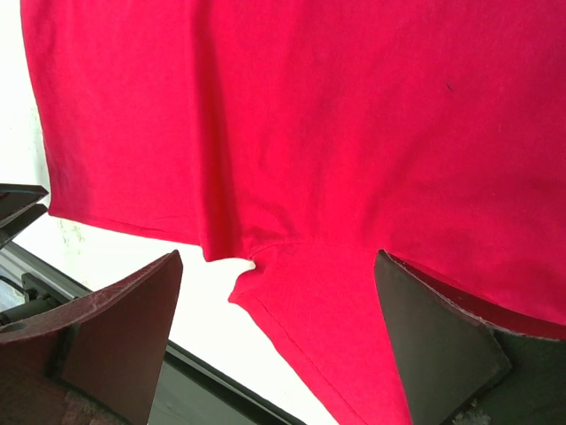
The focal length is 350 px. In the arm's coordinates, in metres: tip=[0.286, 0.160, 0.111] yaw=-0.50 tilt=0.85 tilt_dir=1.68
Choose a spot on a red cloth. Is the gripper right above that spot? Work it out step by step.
Red cloth: at (295, 136)
Where the gripper would land: (359, 219)
Offset right in the image ~ -0.048 m
Offset up in the image ~ 0.054 m
Image right, in the arm's axes = (cos(yaw), sin(yaw)) = (cos(-0.50), sin(-0.50)) = (0.878, -0.479)
Image up, in the arm's axes = (-sin(yaw), cos(yaw)) = (0.479, 0.878)
Move = offset right * image right + offset up * image up = -0.048 * (0.878, -0.479) + 0.054 * (0.479, 0.878) = (-0.016, 0.070) m
New position = tip + move = (0.286, 0.160) + (-0.016, 0.070) = (0.270, 0.230) m
Length of the move = sqrt((-0.016)**2 + 0.070**2) = 0.072 m
Lined up (within 0.02 m)? 0.072 >= 0.02, so no
